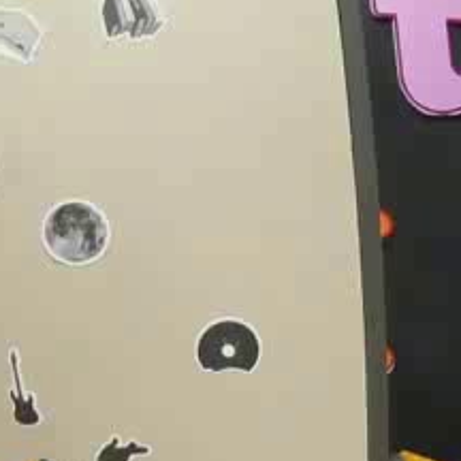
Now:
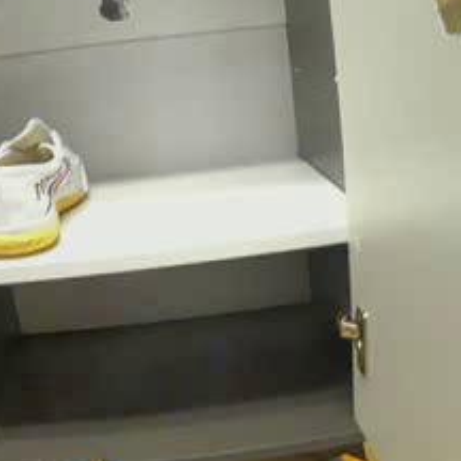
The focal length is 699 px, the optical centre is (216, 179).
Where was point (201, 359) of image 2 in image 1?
out of view
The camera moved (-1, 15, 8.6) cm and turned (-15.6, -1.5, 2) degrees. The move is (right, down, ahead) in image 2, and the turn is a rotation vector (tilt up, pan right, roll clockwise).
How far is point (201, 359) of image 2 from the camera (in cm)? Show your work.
Match in image 1: out of view, so can't triangulate
Depth ~ 67.6 cm
